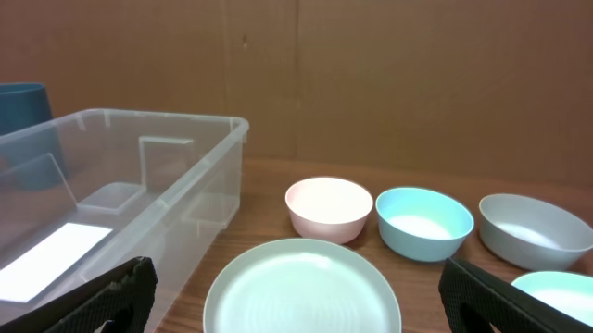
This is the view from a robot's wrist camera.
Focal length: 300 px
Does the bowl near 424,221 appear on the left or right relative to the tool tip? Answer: right
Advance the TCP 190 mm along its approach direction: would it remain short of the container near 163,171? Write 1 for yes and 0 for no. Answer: 1
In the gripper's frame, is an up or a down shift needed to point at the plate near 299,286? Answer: down
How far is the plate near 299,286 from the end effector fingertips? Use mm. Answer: 258
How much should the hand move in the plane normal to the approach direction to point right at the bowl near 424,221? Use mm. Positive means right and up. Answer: (188, -183)
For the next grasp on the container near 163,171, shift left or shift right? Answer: left
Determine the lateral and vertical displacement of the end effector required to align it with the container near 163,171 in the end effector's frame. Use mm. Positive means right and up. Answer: (-214, -140)
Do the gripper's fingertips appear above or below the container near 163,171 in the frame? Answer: below
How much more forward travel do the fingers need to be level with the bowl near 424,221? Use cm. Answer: 29.1
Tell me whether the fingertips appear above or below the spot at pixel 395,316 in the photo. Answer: above
